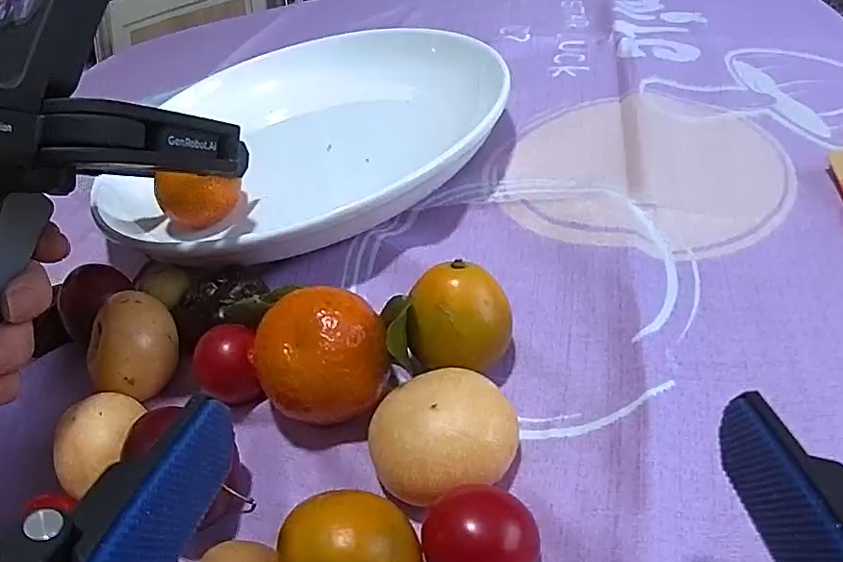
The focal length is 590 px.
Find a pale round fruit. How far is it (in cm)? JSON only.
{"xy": [442, 436], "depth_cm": 15.4}
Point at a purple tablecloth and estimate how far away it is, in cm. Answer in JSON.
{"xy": [676, 389], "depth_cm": 18.5}
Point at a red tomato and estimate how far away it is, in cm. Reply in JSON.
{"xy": [481, 540], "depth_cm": 13.0}
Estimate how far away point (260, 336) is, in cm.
18.4
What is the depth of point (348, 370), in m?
0.176
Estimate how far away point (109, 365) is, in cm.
19.2
